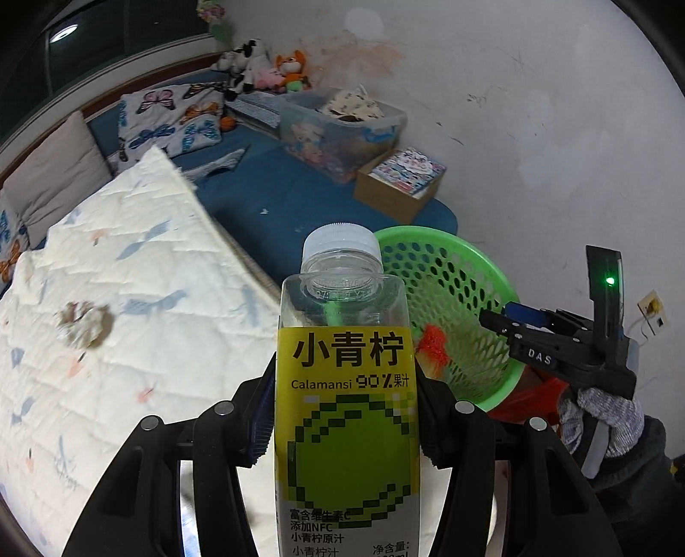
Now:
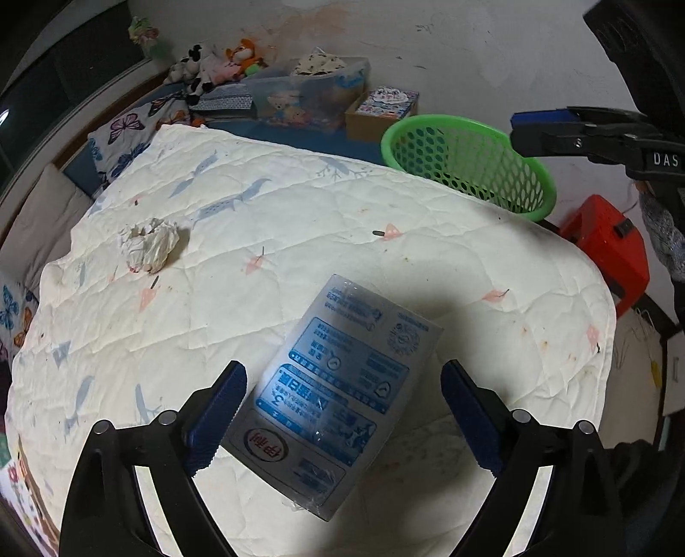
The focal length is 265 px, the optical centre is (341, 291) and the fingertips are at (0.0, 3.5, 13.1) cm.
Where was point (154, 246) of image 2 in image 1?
[77, 338]
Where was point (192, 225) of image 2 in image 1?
[117, 314]
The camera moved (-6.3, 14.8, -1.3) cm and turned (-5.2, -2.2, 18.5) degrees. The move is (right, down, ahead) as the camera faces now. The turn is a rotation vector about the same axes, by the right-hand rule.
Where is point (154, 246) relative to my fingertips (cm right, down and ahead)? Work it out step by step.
Match in image 1: (77, 338)
Lens distortion: too large to triangulate
Depth: about 18.4 cm
Right of the camera: about -16.2 cm
Down from the camera: about -3.9 cm
Offset = (right, down, depth) - fingertips = (-16.2, -3.9, 18.4) - (0.0, 3.5, 13.1) = (-16.2, -7.4, 5.3) cm
Between the fingers? no
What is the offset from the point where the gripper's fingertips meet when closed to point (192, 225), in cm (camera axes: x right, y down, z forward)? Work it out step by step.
Match in image 1: (117, 314)
Lens distortion: too large to triangulate
Depth: about 23.5 cm
Right of the camera: about -15.4 cm
Down from the camera: about -6.9 cm
Offset = (right, down, depth) - fingertips = (-15.4, -6.9, 23.5) - (0.0, 3.5, 13.1) = (-15.4, -10.4, 10.4) cm
Between the fingers? no
